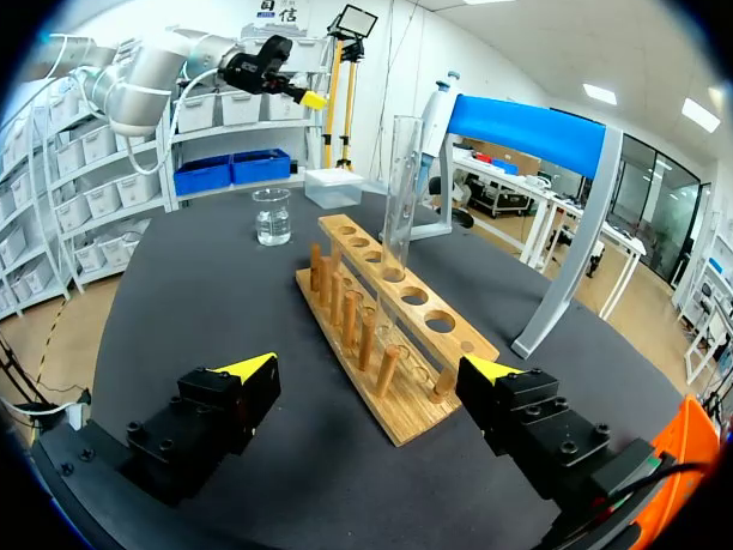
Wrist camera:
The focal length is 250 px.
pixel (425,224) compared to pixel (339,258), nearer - pixel (339,258)
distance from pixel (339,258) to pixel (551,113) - 30.7 centimeters
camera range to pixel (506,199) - 293.2 centimeters
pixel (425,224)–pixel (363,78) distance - 229.8 centimeters
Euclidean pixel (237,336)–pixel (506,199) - 353.3 centimeters
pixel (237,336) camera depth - 24.0 centimeters
